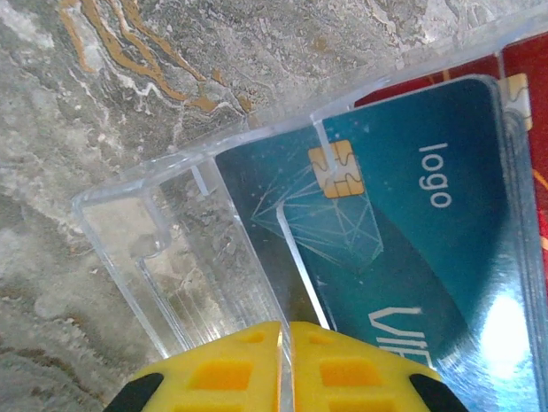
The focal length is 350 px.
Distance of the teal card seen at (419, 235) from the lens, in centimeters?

6.7 cm

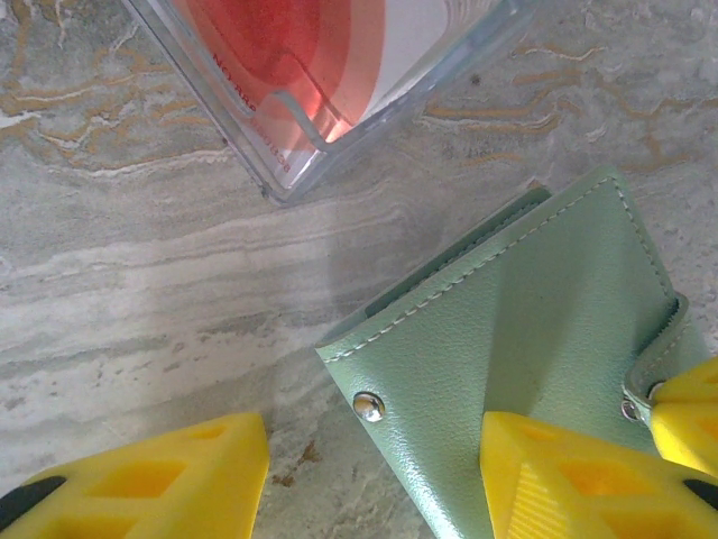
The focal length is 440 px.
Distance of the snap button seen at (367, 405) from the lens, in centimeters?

8.9 cm

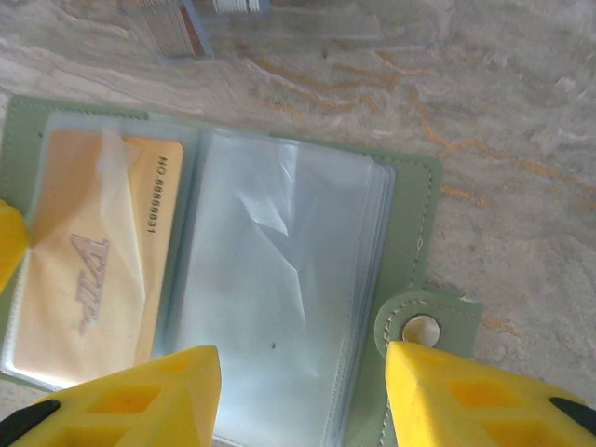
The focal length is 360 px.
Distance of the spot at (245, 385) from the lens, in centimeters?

12.1 cm

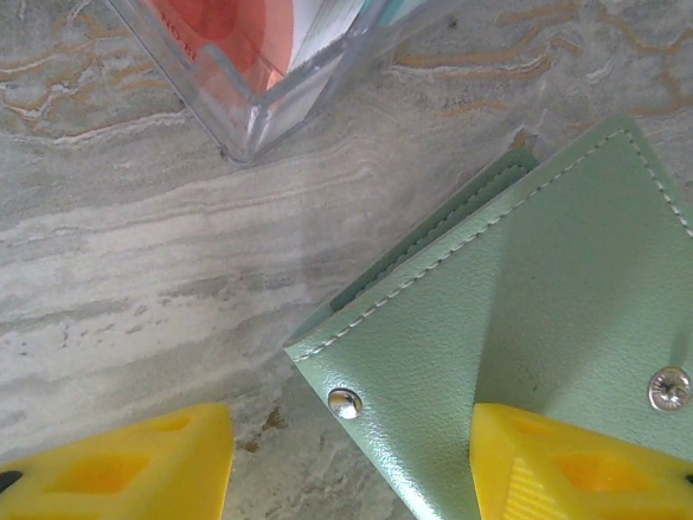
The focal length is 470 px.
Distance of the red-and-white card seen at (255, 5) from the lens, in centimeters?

6.5 cm

